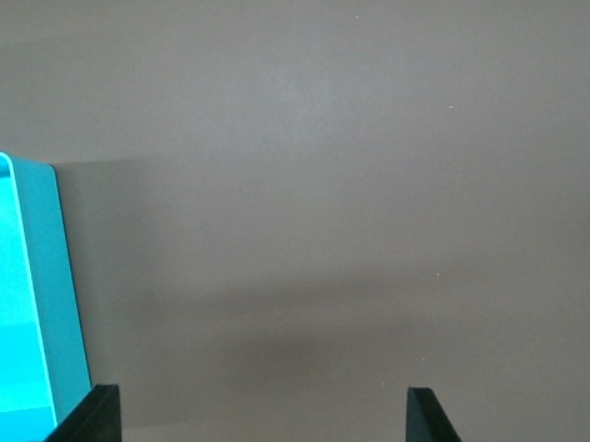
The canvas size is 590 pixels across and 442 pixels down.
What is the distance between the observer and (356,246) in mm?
582

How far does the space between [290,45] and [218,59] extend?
8.6 cm

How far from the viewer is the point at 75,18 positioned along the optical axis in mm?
558

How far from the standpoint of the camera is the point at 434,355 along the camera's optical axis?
0.595 meters

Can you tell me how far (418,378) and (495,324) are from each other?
0.116m

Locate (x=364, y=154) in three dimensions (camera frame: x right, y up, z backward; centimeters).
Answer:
(8.2, 7.9, -57.0)

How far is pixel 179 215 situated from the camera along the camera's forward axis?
58.2cm

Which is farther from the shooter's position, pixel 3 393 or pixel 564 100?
pixel 3 393

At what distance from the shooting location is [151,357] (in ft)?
1.977

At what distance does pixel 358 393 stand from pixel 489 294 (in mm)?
202

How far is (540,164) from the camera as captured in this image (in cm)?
56.7

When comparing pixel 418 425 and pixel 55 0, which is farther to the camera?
pixel 55 0

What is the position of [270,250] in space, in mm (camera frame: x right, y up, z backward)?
(-29, -35, -585)

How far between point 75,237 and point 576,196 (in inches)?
23.75

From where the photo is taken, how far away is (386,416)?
605 mm

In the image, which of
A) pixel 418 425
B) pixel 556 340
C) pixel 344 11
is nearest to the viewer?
pixel 418 425

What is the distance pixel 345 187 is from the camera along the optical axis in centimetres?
57.4
